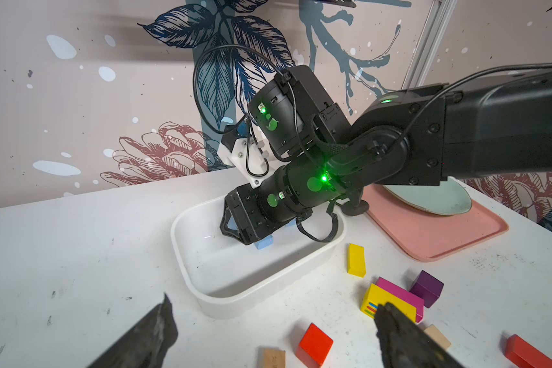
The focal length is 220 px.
Seen from the wrist camera, is moving the red cube near column 314, row 346 toward the white bin near column 226, row 304 a move to the right or to the left? -> left
To avoid the red cube near column 314, row 346, does the gripper need to move down or up in the image? -> up
Is 4 centimeters forward too far, in the sense that the gripper's fingertips would go past the white bin near column 226, row 304? -> no
